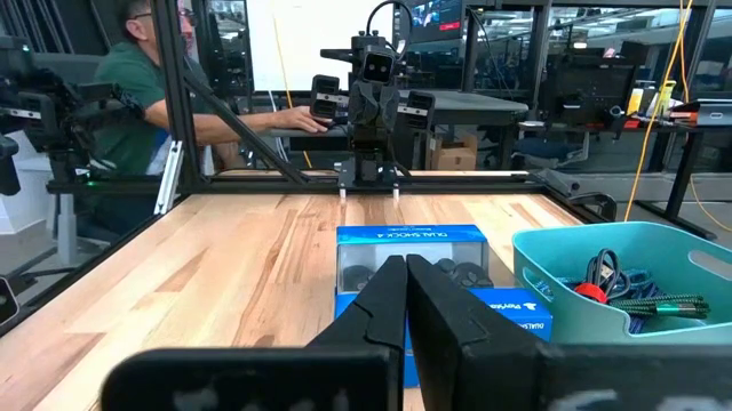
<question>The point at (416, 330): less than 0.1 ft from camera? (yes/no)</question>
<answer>no</answer>
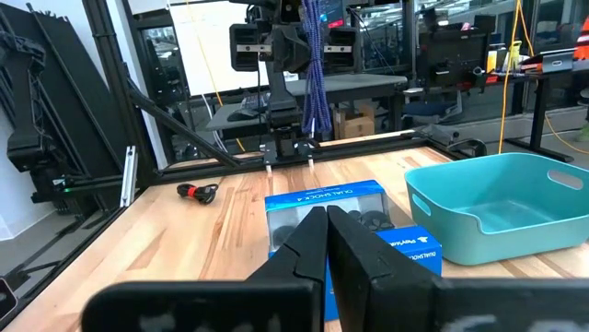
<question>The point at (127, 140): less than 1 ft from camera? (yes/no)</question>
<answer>no</answer>
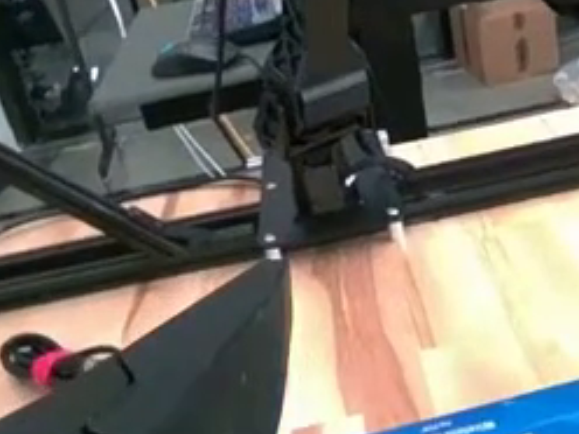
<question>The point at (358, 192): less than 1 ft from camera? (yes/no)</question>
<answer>no</answer>
